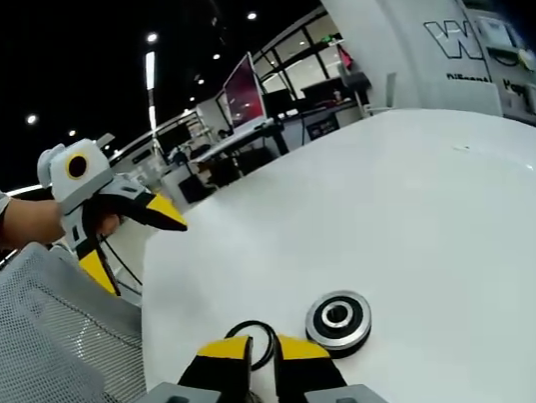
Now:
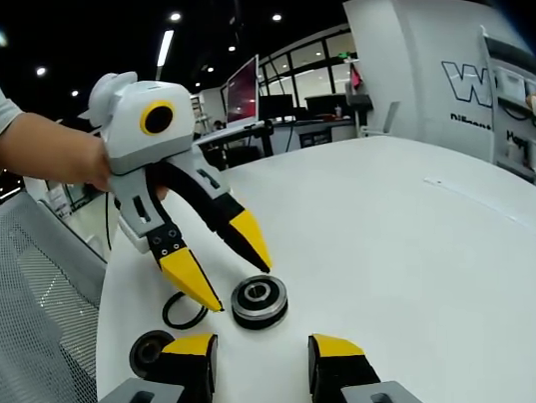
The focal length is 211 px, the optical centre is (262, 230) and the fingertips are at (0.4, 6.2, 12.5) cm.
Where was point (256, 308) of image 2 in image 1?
[338, 336]
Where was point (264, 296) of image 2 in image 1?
[346, 320]
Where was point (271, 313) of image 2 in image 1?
[358, 338]
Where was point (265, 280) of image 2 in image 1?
[343, 298]
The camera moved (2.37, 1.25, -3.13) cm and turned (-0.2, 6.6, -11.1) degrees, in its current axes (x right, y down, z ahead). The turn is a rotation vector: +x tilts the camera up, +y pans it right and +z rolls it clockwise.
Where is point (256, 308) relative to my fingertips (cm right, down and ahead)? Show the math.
Same point in image 1: (338, 336)
Lens distortion: too large to triangulate
Depth by eye ≈ 14.0 cm
Right of the camera ≈ -0.5 cm
Down from the camera ≈ 5.4 cm
Offset = (right, down, depth) − fingertips = (-0.5, 5.4, 14.0) − (0.4, 6.2, 12.5) = (-0.9, -0.8, 1.5) cm
If I closed now, would that point be between the fingertips? maybe
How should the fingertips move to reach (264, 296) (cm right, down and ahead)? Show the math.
Same point in image 1: (346, 320)
Lens distortion: too large to triangulate
Depth by eye ≈ 14.5 cm
Right of the camera ≈ 0.1 cm
Down from the camera ≈ 4.7 cm
Offset = (right, down, depth) − fingertips = (0.1, 4.7, 14.5) − (0.4, 6.2, 12.5) = (-0.3, -1.5, 2.0) cm
If I closed now, would that point be between the fingertips? no
